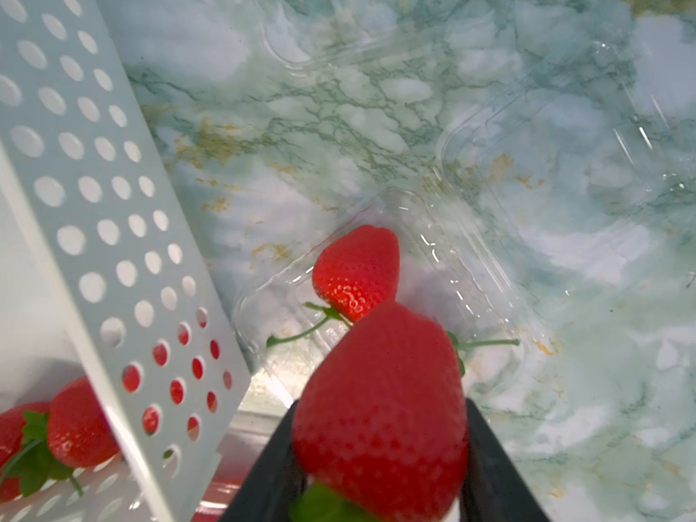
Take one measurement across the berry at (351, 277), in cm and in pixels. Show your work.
Physical size ≈ 3.9 cm
Edge pixels: (319, 296), (399, 250)
Apparent size = √((399 − 319)² + (296 − 250)²) = 92 px
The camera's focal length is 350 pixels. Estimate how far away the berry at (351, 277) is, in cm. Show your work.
Depth = focal length × physical size ÷ apparent size = 350 × 3.9 ÷ 92 = 14.8 cm
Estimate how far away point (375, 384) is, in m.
0.073
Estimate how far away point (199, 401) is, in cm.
14.1
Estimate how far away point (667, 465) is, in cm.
19.5
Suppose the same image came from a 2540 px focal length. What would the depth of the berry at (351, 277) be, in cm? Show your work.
Depth = focal length × physical size ÷ apparent size = 2540 × 3.9 ÷ 92 = 107.7 cm
